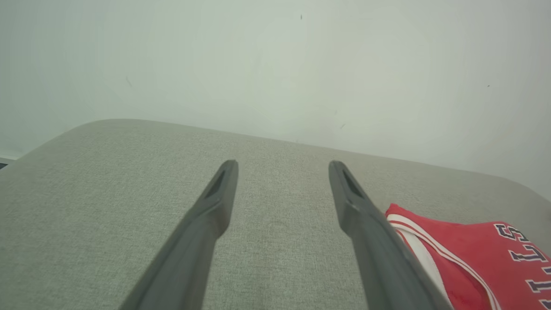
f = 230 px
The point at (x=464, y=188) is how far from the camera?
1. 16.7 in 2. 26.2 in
1. 16.7 in
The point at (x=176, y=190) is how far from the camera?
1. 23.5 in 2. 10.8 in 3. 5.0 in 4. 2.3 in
2. 10.8 in
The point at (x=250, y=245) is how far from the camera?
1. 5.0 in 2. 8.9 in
2. 8.9 in
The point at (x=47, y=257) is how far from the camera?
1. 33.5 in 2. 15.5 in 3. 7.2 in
3. 7.2 in
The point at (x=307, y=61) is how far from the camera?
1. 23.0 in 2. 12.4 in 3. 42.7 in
1. 23.0 in
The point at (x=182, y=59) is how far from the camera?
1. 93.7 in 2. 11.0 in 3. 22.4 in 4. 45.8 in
3. 22.4 in
